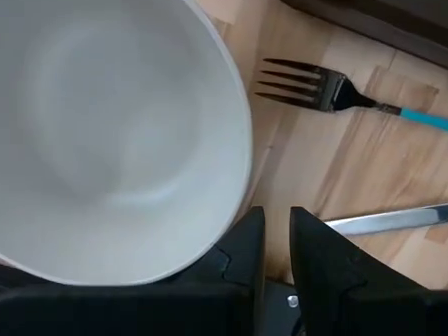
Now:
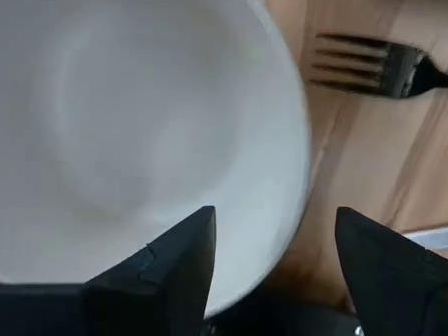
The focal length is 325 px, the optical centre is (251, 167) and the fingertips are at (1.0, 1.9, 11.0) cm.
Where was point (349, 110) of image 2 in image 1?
[289, 118]
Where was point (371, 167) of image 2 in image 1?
[306, 164]
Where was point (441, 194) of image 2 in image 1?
[359, 189]
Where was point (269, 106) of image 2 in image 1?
[224, 111]
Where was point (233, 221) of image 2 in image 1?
[193, 203]
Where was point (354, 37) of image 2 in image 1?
[294, 62]
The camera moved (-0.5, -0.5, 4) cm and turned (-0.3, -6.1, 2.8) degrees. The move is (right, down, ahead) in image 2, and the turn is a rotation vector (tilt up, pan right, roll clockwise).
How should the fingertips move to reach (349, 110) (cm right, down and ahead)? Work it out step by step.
Match in image 1: (289, 118)
Lens distortion: small
Without the rotation = (289, 118) rotated by (0.3, 6.1, -2.8) degrees = (322, 113)
Disparity in x = 322 - 349 = -27 px
Pixels from centre = 322 - 251 = 71 px
Depth = (focal length * move right - pixels from centre * move ahead) / disparity = (325 * (-0.5) - 71 * 4) / (-27) = (-162.5 - 284) / (-27) = -446.5 / (-27) = 16.5 cm
Right of the camera = (x - centre x) * depth / focal length = (349 - 251) * 16.5 / 325 = 5.0 cm
Down from the camera = (y - centre y) * depth / focal length = (110 - 167) * 16.5 / 325 = -2.9 cm
Offset = (right, down, depth) - fingertips = (5.0, -2.9, 16.5) - (1.0, 1.9, 11.0) = (4.0, -4.8, 5.5) cm
Would closing now pinch that exact spot? no
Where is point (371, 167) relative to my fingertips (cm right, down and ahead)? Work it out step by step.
Match in image 1: (306, 164)
Lens distortion: small
Without the rotation = (306, 164) rotated by (0.3, 6.1, -2.8) degrees = (342, 159)
Disparity in x = 342 - 371 = -29 px
Pixels from centre = 342 - 251 = 91 px
Depth = (focal length * move right - pixels from centre * move ahead) / disparity = (325 * (-0.5) - 91 * 4) / (-29) = (-162.5 - 364) / (-29) = -526.5 / (-29) = 18.2 cm
Right of the camera = (x - centre x) * depth / focal length = (371 - 251) * 18.2 / 325 = 6.7 cm
Down from the camera = (y - centre y) * depth / focal length = (167 - 167) * 18.2 / 325 = 0.0 cm
Offset = (right, down, depth) - fingertips = (6.7, 0.0, 18.2) - (1.0, 1.9, 11.0) = (5.7, -1.9, 7.2) cm
Would closing now pinch that exact spot? no
